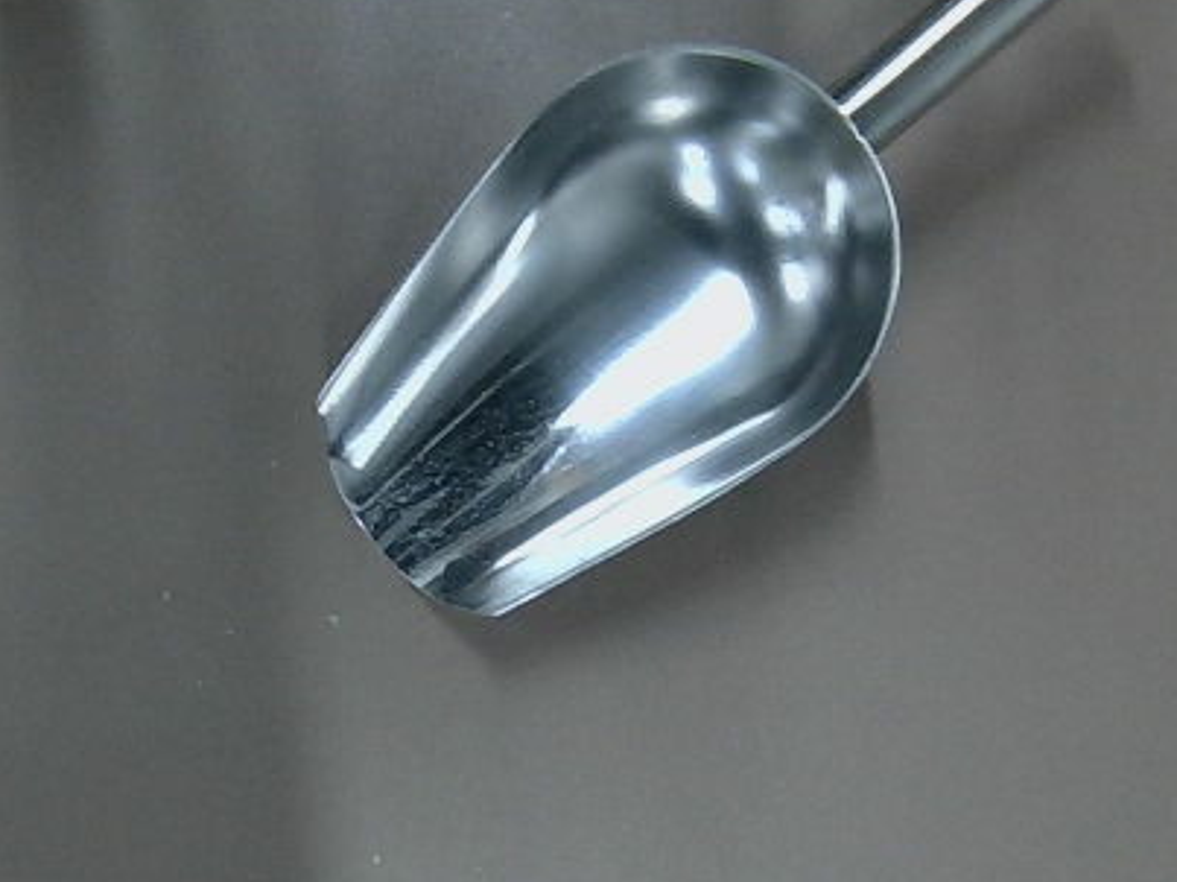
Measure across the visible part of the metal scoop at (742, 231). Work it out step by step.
Real span ≈ 9.3 cm
Endpoints: (588, 77), (873, 362)
Span in pixels = √((873 − 588)² + (362 − 77)²) = 403 px
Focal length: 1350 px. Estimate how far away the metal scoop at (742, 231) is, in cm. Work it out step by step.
Distance = focal length × real span ÷ span in pixels = 1350 × 9.3 ÷ 403 = 31.2 cm
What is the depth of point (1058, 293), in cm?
34.8
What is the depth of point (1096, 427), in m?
0.348
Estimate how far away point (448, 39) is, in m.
0.349
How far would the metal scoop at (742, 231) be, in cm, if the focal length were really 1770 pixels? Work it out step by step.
Distance = focal length × real span ÷ span in pixels = 1770 × 9.3 ÷ 403 = 40.8 cm
